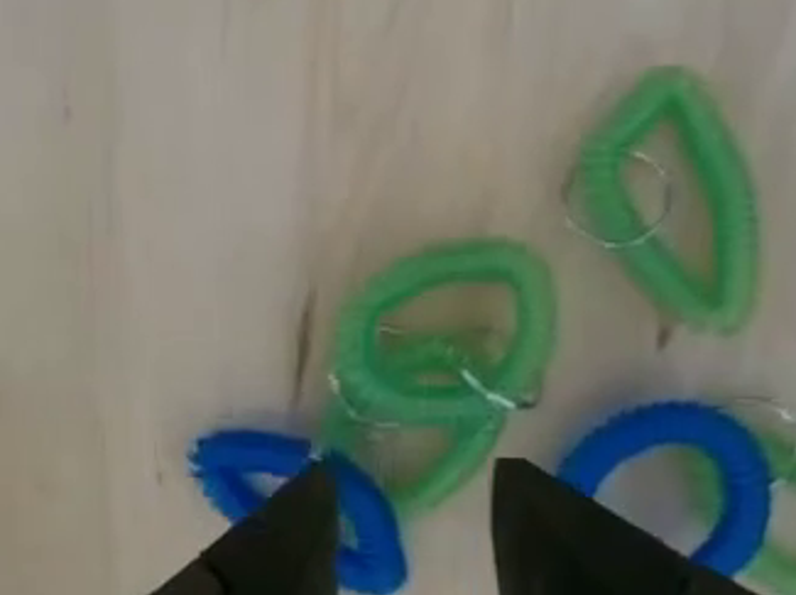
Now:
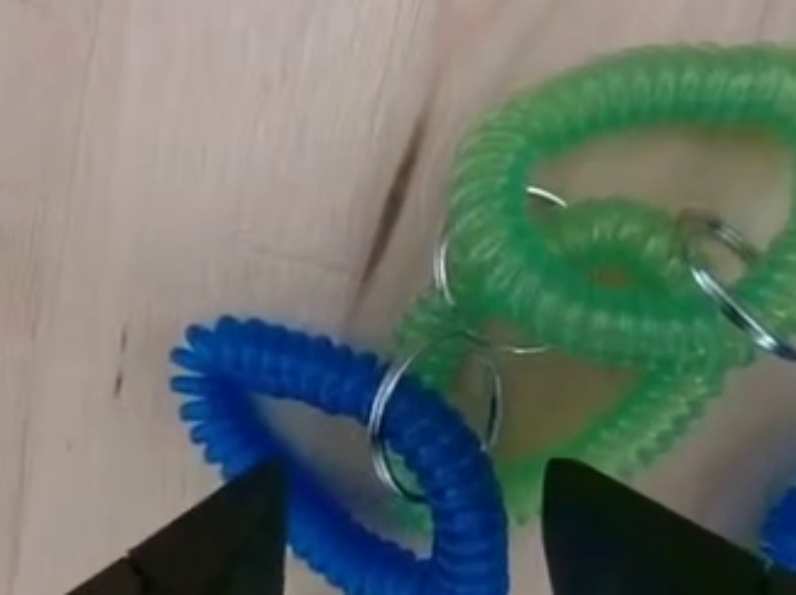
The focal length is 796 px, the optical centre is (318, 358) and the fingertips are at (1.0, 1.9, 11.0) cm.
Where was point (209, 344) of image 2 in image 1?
[209, 448]
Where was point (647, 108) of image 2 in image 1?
[433, 278]
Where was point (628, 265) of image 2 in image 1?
[439, 366]
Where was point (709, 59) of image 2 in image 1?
[460, 250]
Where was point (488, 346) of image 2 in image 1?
[368, 425]
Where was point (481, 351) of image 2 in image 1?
[365, 429]
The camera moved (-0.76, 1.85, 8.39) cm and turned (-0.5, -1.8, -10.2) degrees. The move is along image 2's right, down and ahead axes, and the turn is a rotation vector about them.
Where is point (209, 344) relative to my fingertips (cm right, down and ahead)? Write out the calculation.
In image 1: (209, 448)
Lens distortion: small
Without the rotation = (209, 448) rotated by (0.5, 1.8, 10.2) degrees = (221, 422)
Disparity in y = 422 - 344 = 78 px
Pixels from centre = 422 - 358 = 64 px
Depth = (focal length · move down - pixels from centre · move ahead) / disparity = (796 · 1.85 - 64 · 8.39) / 78 = (1472.6 - 536.96) / 78 = 935.64 / 78 = 12.0 cm
Right of the camera = (x - centre x) · depth / focal length = (209 - 318) · 12.0 / 796 = -1.6 cm
Down from the camera = (y - centre y) · depth / focal length = (344 - 358) · 12.0 / 796 = -0.2 cm
Offset = (right, down, depth) - fingertips = (-1.6, -0.2, 12.0) - (1.0, 1.9, 11.0) = (-2.6, -2.1, 1.0) cm
Between the fingers? no
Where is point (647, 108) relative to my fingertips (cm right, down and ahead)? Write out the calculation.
In image 1: (433, 278)
Lens distortion: small
Without the rotation = (433, 278) rotated by (0.5, 1.8, 10.2) degrees = (472, 295)
Disparity in y = 295 - 108 = 187 px
Pixels from centre = 295 - 358 = -63 px
Depth = (focal length · move down - pixels from centre · move ahead) / disparity = (796 · 1.85 - (-63) · 8.39) / 187 = (1472.6 - (-528.57)) / 187 = 2001.17 / 187 = 10.7 cm
Right of the camera = (x - centre x) · depth / focal length = (647 - 318) · 10.7 / 796 = 4.4 cm
Down from the camera = (y - centre y) · depth / focal length = (108 - 358) · 10.7 / 796 = -3.4 cm
Offset = (right, down, depth) - fingertips = (4.4, -3.4, 10.7) - (1.0, 1.9, 11.0) = (3.4, -5.3, -0.3) cm
Between the fingers? no
